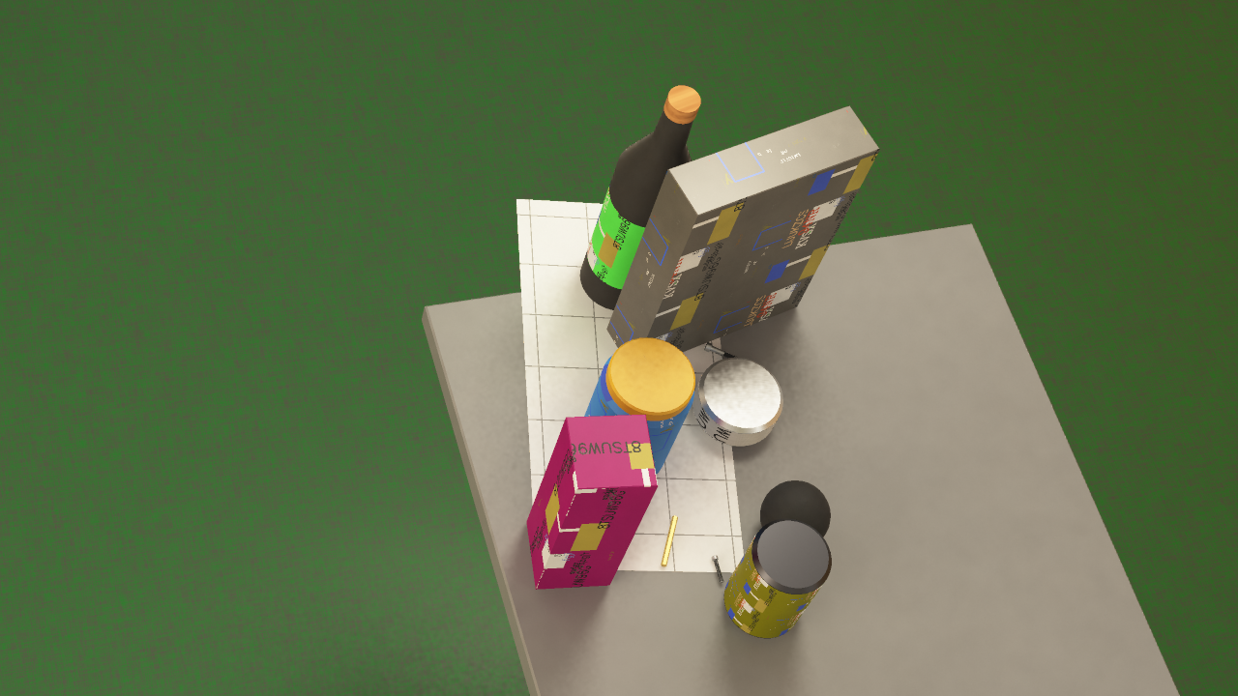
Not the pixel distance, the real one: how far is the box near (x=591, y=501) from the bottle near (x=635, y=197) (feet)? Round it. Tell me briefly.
Estimated: 1ft.
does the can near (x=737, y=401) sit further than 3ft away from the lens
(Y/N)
Y
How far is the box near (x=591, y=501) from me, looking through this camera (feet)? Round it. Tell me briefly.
The box near (x=591, y=501) sits about 6ft away.
